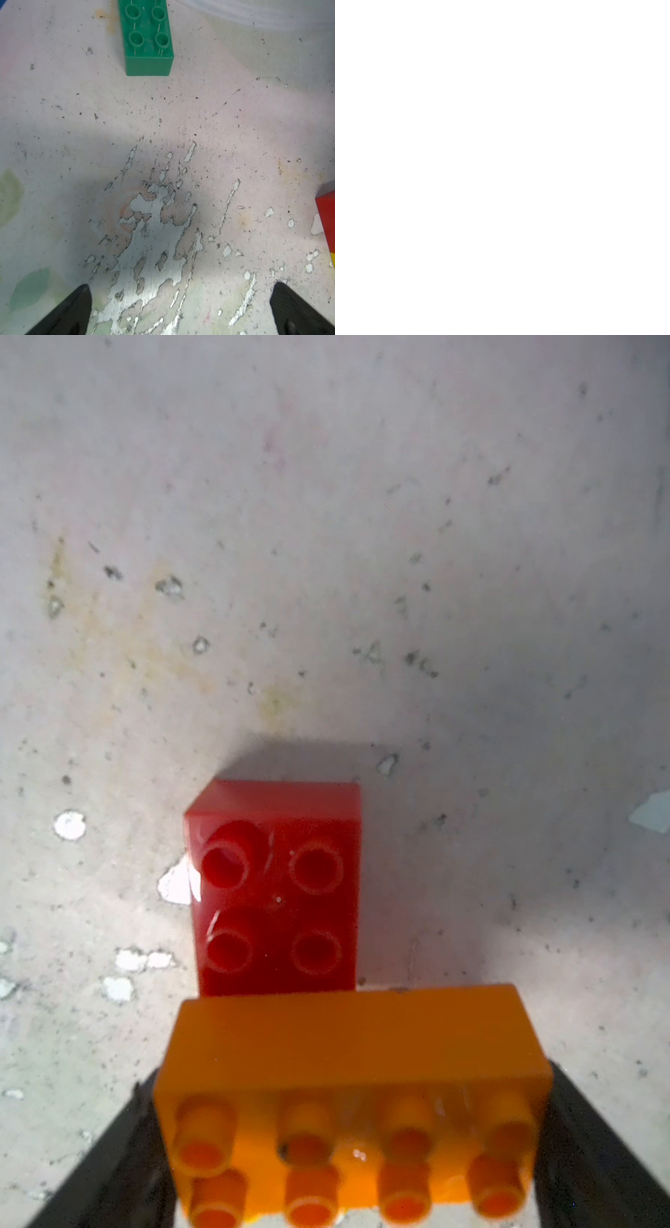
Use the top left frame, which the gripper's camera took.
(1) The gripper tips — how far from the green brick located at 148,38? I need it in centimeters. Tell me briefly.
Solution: 13.9 cm from the fingertips.
